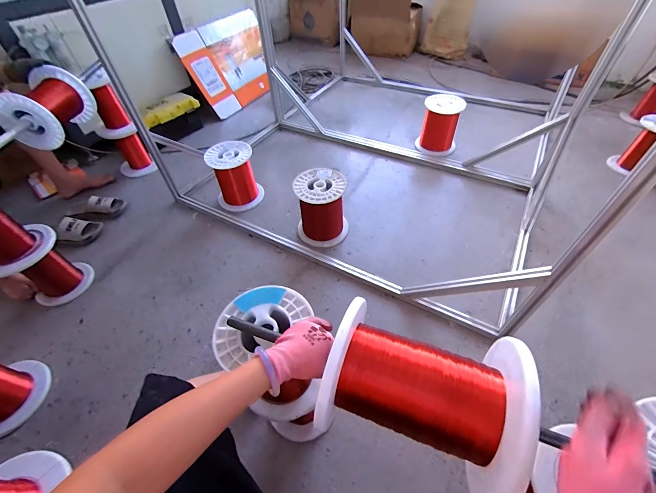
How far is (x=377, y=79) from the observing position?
211.5 centimetres

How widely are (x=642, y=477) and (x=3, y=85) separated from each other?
1904 millimetres

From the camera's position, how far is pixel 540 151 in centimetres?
145.1

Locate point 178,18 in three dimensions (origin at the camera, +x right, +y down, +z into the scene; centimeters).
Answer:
(-84.5, -128.6, 170.7)

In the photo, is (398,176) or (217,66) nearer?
(398,176)

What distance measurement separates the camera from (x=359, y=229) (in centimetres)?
123.8

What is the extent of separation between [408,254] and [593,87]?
2.730ft

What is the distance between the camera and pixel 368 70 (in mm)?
2164

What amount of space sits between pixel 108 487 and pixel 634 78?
2.648 m

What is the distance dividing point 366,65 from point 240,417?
89.20 inches

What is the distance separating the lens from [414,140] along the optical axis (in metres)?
1.687

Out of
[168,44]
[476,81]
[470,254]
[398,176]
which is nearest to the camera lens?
[470,254]

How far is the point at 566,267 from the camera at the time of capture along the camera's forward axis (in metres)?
0.653

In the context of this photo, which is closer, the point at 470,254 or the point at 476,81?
the point at 470,254

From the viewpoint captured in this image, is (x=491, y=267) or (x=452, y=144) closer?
(x=491, y=267)

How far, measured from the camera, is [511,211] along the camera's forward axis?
1.305 m

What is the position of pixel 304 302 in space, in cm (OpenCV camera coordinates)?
(-4.3, 10.1, 55.1)

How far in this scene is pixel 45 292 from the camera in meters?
1.050

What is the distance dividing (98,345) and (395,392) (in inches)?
39.90

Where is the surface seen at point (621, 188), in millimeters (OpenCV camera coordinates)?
(499, -99, 513)

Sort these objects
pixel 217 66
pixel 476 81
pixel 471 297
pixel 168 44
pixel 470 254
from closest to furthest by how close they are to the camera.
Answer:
1. pixel 471 297
2. pixel 470 254
3. pixel 168 44
4. pixel 217 66
5. pixel 476 81

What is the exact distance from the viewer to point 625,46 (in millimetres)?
1663

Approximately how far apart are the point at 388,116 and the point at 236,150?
103.5 cm
